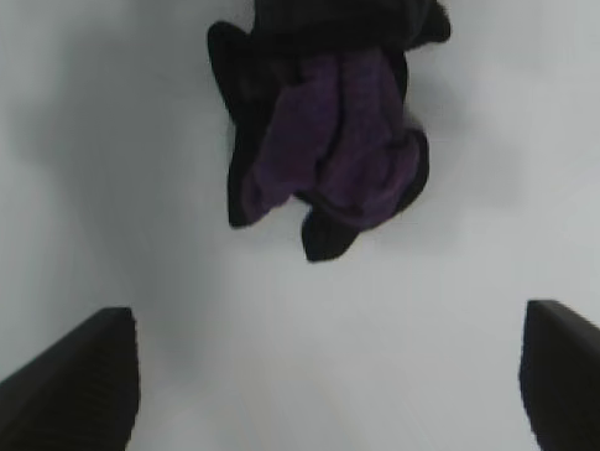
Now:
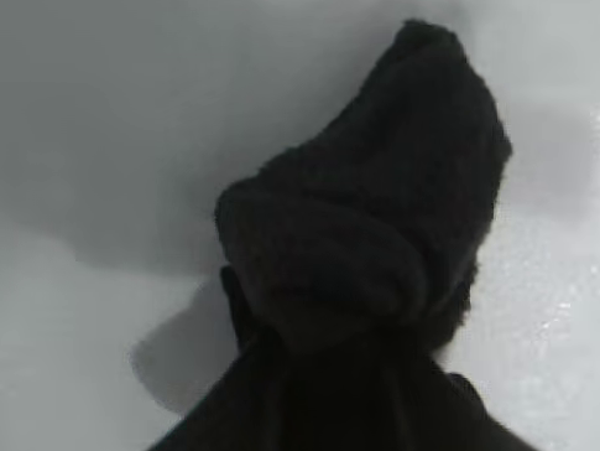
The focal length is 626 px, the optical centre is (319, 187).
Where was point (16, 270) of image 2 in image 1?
[44, 81]
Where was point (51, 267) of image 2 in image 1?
[64, 73]
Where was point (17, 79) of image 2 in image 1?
out of view
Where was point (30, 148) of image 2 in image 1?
out of view
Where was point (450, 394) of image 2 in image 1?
on the gripper
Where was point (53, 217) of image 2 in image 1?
[61, 34]
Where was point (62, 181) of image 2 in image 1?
[63, 5]
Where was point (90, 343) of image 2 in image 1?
[94, 130]
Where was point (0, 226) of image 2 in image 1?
[31, 49]
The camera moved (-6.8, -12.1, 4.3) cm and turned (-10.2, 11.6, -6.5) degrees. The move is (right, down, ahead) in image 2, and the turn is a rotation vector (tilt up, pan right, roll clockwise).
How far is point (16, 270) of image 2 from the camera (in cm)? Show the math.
Match in image 1: (44, 81)
Lens distortion: small
Corrected for the turn = (44, 81) rotated by (10.2, -11.6, 6.5) degrees = (-122, -105)
Parallax in y = -105 - 270 = -375 px
Pixels from centre = -105 - 187 = -292 px
Depth = (focal length * move down - pixels from centre * move ahead) / parallax = (626 * (-12.1) - (-292) * 4.3) / (-375) = (-7574.6 - (-1255.6)) / (-375) = -6319 / (-375) = 16.9 cm
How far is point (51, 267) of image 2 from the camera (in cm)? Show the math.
Match in image 1: (64, 73)
Lens distortion: small
Corrected for the turn = (64, 73) rotated by (10.2, -11.6, 6.5) degrees = (-96, -110)
Parallax in y = -110 - 267 = -377 px
Pixels from centre = -110 - 187 = -297 px
Depth = (focal length * move down - pixels from centre * move ahead) / parallax = (626 * (-12.1) - (-297) * 4.3) / (-377) = (-7574.6 - (-1277.1)) / (-377) = -6297.5 / (-377) = 16.7 cm
